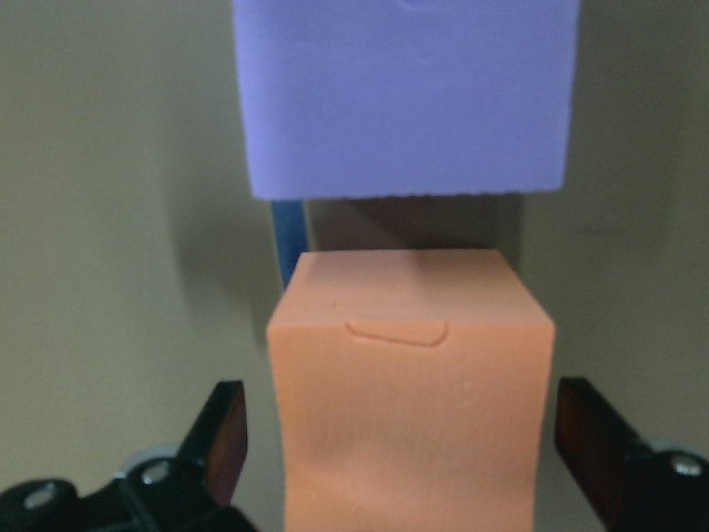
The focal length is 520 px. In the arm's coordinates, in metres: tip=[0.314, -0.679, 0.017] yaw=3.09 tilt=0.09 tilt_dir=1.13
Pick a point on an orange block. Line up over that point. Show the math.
Orange block: at (409, 388)
Going straight down, the gripper lands at: (400, 390)
Offset right in the image ≈ 0.002 m
Offset up in the image ≈ 0.025 m
Image right, in the arm's axes = (cos(yaw), sin(yaw)) = (cos(3.09), sin(3.09)) = (-0.999, 0.052)
Image up, in the arm's axes = (-sin(yaw), cos(yaw)) = (-0.052, -0.999)
Move = offset right * image right + offset up * image up = 0.002 * (-0.999, 0.052) + 0.025 * (-0.052, -0.999) = (-0.003, -0.025) m
Goal = tip + move = (0.314, -0.679) + (-0.003, -0.025) = (0.311, -0.704) m
Length of the move = sqrt((-0.003)^2 + (-0.025)^2) = 0.025 m
Already lined up (within 0.02 m)? 0.025 >= 0.02, so no
